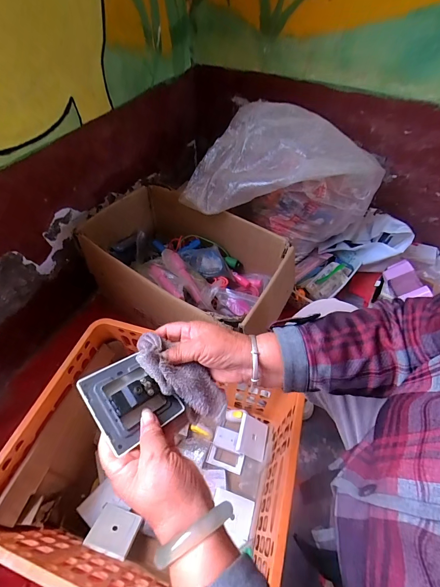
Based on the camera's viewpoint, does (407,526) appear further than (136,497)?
No

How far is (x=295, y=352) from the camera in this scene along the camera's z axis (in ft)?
1.072

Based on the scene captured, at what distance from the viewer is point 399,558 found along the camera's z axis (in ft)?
0.680

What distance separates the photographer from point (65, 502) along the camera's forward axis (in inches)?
25.07

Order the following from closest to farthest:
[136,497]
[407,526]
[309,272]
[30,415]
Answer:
[407,526] < [136,497] < [30,415] < [309,272]

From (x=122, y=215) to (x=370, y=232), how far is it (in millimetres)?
857

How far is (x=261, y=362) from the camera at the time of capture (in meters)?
0.332

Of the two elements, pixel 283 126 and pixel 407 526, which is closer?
pixel 407 526

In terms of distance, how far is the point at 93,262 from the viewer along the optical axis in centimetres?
80.5

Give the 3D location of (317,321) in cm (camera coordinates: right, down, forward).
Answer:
(12.1, 3.5, 35.9)

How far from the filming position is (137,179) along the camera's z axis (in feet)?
3.596

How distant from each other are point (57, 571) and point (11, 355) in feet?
2.059

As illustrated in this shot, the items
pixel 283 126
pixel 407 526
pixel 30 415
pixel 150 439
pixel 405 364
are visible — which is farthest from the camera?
pixel 283 126

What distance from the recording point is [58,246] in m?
0.857

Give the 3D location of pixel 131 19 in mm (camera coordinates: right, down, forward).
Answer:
(-271, -838, 886)

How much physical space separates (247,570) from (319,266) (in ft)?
3.036

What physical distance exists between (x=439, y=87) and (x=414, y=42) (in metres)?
0.163

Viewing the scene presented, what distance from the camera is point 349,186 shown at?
2.559 feet

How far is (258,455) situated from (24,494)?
0.478 m

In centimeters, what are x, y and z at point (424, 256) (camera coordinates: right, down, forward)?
(79.0, -14.4, 112.2)

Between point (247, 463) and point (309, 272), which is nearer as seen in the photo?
point (247, 463)

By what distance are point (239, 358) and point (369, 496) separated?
16.7 centimetres

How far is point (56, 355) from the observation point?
0.948 metres
